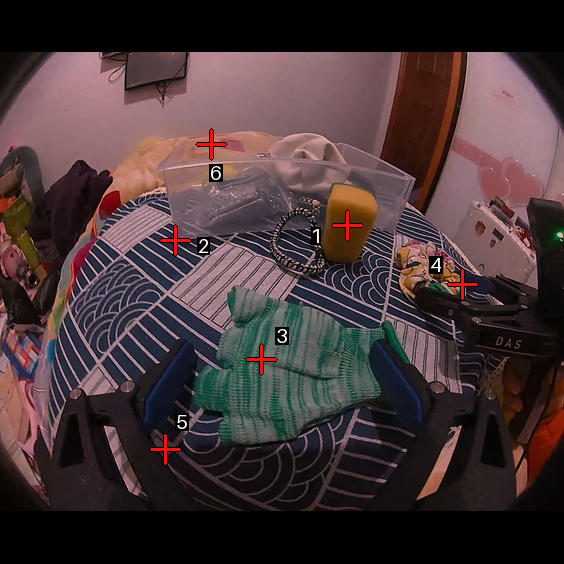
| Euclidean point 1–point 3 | 11.1 cm. |
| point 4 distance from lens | 16.1 cm. |
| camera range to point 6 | 24.7 cm. |
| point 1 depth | 15.0 cm. |
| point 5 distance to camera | 7.1 cm. |
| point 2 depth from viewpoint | 18.0 cm. |
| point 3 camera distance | 9.2 cm. |
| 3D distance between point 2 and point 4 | 28.2 cm. |
